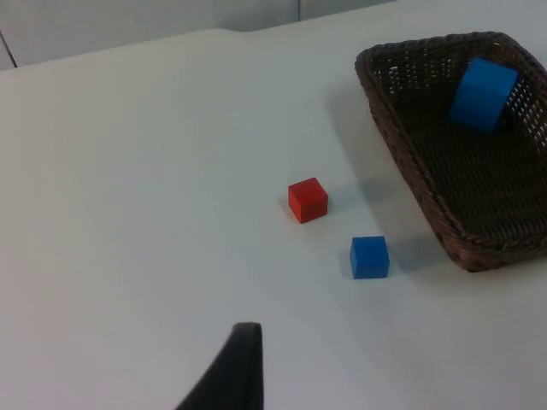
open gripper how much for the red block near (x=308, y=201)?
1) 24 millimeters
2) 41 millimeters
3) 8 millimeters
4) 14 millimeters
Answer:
2)
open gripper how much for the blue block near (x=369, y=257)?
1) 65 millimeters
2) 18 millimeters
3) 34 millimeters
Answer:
3)
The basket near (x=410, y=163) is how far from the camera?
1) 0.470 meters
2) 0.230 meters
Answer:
1)
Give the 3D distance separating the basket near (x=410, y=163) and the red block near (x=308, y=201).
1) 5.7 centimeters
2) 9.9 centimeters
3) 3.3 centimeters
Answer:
2)
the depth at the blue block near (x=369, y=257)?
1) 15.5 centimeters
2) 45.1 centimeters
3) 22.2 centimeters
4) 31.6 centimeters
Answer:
2)
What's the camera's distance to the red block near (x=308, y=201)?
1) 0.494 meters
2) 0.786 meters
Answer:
1)
